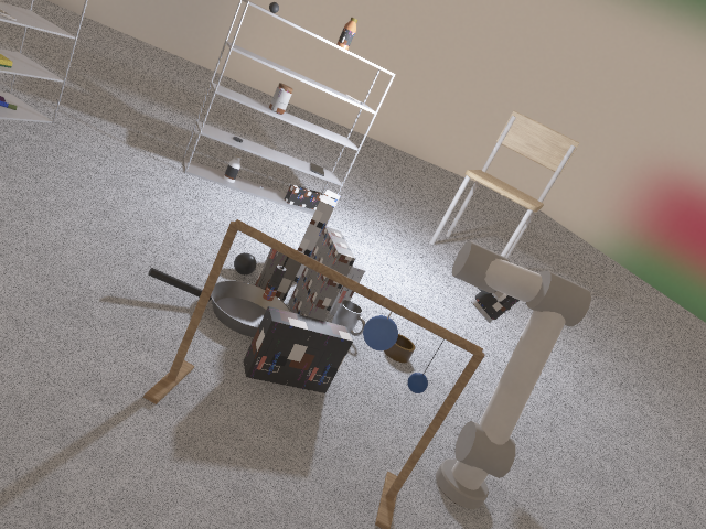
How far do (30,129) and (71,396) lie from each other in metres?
1.449

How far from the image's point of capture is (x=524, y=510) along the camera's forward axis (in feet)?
4.456

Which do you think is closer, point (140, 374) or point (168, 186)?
point (140, 374)

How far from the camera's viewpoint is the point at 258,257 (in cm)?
198.7

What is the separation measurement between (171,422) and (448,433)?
2.458 feet

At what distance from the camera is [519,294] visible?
1279 millimetres

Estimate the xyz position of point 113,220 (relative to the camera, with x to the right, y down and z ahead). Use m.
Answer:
(-0.736, -0.134, 1.739)

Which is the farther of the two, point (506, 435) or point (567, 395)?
point (567, 395)

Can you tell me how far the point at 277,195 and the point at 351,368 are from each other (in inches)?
52.31

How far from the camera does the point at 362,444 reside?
51.38 inches

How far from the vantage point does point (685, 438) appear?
2288 mm

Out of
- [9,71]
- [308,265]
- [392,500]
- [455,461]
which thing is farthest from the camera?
[9,71]

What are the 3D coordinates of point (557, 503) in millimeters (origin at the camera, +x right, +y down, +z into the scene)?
(524, 612, 1452)

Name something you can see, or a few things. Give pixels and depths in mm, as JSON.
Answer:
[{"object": "box", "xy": [317, 226], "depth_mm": 1869}, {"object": "mug", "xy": [349, 316], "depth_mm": 1710}, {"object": "ball", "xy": [380, 333], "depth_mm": 1042}, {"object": "pan", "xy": [232, 301], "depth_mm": 1618}]

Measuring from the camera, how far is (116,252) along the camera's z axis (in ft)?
5.176

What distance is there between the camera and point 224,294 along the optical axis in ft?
5.299

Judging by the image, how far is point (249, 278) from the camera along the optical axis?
5.938 ft

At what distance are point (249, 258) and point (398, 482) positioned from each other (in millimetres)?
885
